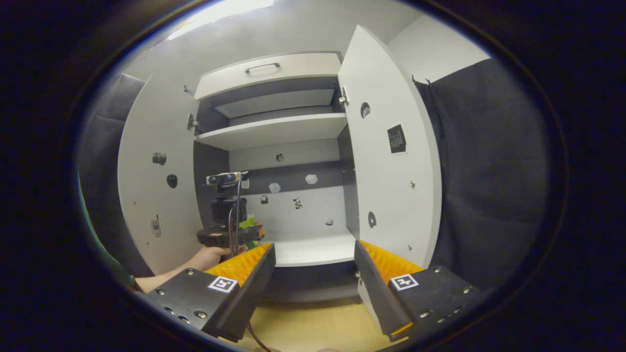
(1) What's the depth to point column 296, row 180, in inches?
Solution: 26.9 inches
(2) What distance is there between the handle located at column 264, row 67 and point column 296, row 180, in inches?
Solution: 20.9 inches
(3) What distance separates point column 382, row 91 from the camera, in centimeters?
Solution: 18.8 centimeters
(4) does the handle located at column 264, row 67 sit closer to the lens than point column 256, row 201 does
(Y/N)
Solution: Y
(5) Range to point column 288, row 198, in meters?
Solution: 0.683 meters
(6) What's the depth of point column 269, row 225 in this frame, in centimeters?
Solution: 67.9 centimeters
